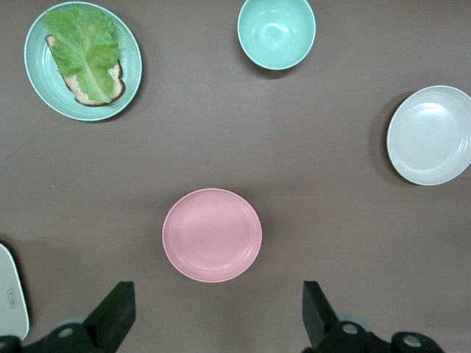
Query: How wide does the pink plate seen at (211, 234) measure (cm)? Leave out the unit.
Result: 19.6
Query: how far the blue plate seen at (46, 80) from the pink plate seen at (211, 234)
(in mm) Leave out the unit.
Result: 421
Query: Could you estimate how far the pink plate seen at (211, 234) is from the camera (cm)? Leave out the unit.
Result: 59.0
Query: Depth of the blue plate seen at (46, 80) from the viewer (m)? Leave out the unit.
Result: 0.511
